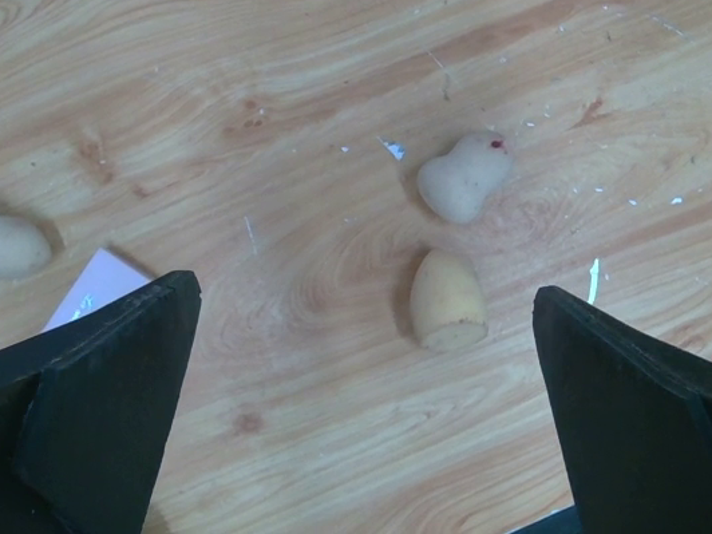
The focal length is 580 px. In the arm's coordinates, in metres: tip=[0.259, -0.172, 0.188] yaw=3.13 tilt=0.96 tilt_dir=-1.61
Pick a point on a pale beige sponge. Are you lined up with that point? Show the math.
Pale beige sponge: pixel (462, 175)
Going straight down, the gripper lands at: (355, 280)
Offset right in the picture ≈ 0.052 m
Offset up in the picture ≈ 0.054 m
Picture right, in the arm's axes = (cos(yaw), sin(yaw)) = (cos(3.13), sin(3.13)) = (-1.000, 0.012)
Picture up, in the arm's axes = (-sin(yaw), cos(yaw)) = (-0.012, -1.000)
Move = offset right × picture right + offset up × picture up = 0.052 × (-1.000, 0.012) + 0.054 × (-0.012, -1.000) = (-0.053, -0.053) m
Goal = tip + move = (0.259, -0.172) + (-0.053, -0.053) = (0.206, -0.225) m
Length of the move = √((-0.053)² + (-0.053)²) = 0.075 m
Lined up (within 0.02 m)? 0.075 ≥ 0.02, so no
